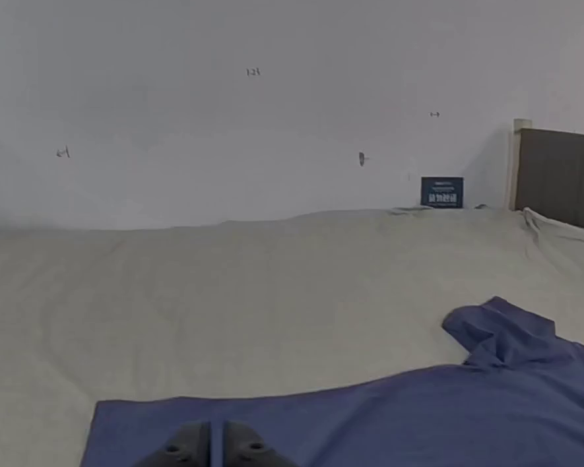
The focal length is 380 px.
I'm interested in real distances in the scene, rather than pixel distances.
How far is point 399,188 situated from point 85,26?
3.843ft

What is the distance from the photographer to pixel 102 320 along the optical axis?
510 millimetres

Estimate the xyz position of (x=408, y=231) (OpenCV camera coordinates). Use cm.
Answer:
(31.1, -0.9, 97.6)

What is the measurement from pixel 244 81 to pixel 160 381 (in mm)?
960

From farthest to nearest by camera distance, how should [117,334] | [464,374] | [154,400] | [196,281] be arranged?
1. [196,281]
2. [117,334]
3. [464,374]
4. [154,400]

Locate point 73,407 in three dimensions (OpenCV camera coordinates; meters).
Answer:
(-0.231, 0.190, 0.327)

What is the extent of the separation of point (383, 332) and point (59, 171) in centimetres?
111.5

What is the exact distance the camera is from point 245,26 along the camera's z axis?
1054mm

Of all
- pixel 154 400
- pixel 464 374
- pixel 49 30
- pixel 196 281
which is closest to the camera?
pixel 154 400

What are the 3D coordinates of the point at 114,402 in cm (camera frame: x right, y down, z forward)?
(-18.5, 18.3, 34.1)

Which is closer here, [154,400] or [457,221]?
[154,400]

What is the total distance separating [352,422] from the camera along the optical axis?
34.0 centimetres

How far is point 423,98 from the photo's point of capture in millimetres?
1195

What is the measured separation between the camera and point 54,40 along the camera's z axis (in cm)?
95.4

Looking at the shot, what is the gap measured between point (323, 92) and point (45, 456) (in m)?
1.157

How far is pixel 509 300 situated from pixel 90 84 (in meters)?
1.252

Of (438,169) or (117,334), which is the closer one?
(117,334)

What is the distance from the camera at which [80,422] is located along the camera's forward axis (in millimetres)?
307

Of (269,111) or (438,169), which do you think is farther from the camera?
(438,169)

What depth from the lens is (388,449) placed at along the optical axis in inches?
12.01

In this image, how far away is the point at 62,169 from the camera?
107.2 cm

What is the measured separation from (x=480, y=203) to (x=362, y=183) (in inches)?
19.19

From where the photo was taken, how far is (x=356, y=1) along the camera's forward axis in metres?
1.080
